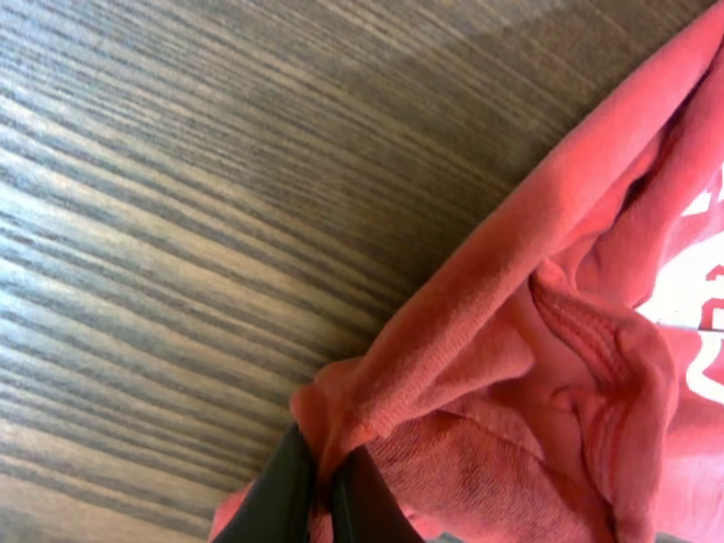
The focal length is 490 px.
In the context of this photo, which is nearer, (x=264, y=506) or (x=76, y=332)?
(x=264, y=506)

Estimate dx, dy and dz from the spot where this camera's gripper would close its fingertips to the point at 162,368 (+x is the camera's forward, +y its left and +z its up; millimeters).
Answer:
(42, 49, 6)

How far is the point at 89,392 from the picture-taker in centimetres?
13.4

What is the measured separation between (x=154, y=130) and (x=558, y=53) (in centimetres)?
10.8

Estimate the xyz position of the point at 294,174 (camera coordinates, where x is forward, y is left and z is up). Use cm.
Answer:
(12.7, 1.8, 2.5)

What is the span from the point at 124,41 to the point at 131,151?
24mm

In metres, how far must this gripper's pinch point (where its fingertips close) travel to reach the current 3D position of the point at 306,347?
0.055

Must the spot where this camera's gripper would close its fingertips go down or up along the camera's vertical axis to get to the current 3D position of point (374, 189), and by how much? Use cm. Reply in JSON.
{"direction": "up", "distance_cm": 5.7}

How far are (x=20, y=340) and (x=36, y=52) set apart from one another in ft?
0.238

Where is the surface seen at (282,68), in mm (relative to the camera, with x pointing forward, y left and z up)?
(117, 19, 49)

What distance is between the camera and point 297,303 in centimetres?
14.1

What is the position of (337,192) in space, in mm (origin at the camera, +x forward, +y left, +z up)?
(132, 7, 21)

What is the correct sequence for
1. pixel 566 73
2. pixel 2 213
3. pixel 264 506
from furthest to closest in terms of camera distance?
pixel 566 73
pixel 2 213
pixel 264 506

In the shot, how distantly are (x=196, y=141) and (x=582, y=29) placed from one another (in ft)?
0.347

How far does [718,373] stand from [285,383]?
13.0 centimetres

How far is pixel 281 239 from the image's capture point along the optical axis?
5.23 inches

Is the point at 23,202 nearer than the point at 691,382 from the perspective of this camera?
Yes

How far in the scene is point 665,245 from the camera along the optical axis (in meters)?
0.138

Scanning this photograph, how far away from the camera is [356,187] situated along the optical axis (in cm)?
13.3

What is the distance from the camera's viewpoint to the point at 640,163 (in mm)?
138

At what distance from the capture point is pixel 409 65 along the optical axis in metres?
0.125

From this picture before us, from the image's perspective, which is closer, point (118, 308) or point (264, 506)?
point (264, 506)

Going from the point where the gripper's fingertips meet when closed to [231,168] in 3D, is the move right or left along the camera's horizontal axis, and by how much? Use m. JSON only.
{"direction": "left", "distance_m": 0.025}

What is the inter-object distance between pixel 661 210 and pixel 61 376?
16.9cm

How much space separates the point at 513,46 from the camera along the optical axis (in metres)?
0.131

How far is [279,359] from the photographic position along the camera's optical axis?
147 mm

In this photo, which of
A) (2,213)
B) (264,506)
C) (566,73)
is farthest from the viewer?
(566,73)
